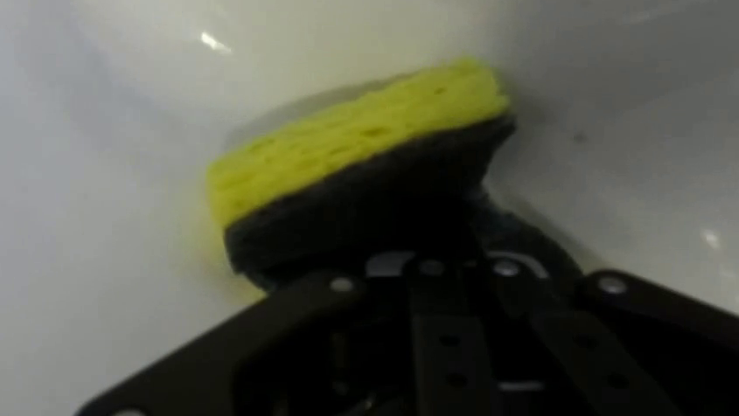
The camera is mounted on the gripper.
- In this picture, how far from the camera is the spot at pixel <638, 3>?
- approx. 13.2 cm
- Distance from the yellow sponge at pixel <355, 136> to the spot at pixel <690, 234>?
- approx. 9.1 cm
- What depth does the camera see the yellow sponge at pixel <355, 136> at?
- approx. 14.5 cm
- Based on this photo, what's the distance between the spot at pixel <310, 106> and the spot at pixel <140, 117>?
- approx. 4.4 cm
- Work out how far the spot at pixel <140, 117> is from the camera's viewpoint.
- approx. 15.9 cm
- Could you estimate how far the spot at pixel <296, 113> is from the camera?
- approx. 16.1 cm
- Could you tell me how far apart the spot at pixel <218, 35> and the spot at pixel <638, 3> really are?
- approx. 9.2 cm
